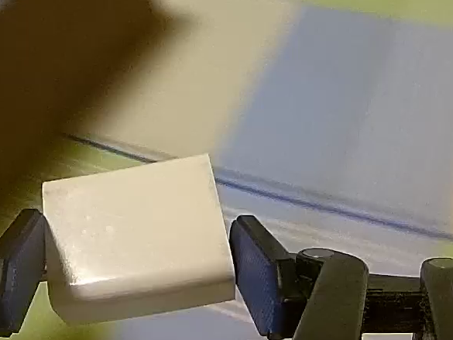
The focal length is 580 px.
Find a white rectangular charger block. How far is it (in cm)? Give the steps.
Pixel: (140, 238)
Edge pixels: (121, 169), (147, 315)
Span in the image = √((147 − 121)² + (315 − 169)²) = 148 px
True span ≈ 3.8 cm
Distance = focal length × true span / span in the image = 580 × 3.8 / 148 = 14.9 cm
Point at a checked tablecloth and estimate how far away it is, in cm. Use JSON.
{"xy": [411, 79], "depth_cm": 35.8}
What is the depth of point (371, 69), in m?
0.373
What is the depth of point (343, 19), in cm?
41.5
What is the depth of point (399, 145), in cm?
32.3
